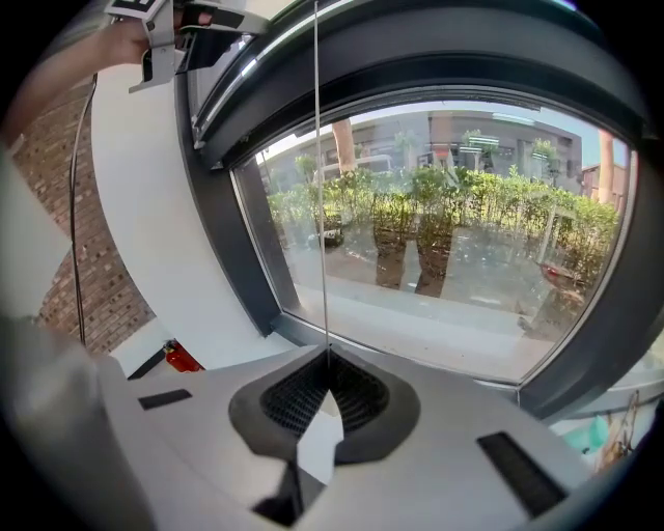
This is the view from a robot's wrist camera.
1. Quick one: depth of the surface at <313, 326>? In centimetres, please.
The camera is 55.4 cm from the surface at <313, 326>.
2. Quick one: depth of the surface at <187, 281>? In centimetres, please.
The camera is 37.6 cm from the surface at <187, 281>.
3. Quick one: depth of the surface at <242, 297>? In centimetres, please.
The camera is 51.2 cm from the surface at <242, 297>.
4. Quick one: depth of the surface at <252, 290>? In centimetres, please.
The camera is 53.7 cm from the surface at <252, 290>.
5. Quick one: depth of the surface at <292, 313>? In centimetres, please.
The camera is 62.7 cm from the surface at <292, 313>.
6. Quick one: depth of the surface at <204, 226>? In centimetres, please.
The camera is 38.1 cm from the surface at <204, 226>.
